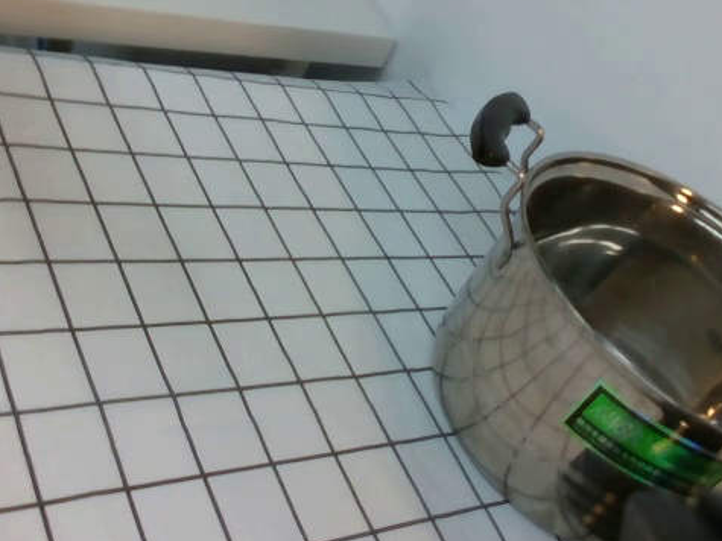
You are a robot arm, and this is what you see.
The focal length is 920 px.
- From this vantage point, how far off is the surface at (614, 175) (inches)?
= 24.1
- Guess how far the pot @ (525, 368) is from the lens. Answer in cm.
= 49.5
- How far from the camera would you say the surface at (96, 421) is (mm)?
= 450
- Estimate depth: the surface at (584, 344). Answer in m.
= 0.461
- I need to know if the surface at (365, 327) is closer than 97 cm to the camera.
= yes
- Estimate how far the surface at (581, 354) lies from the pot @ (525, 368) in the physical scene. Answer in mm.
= 40
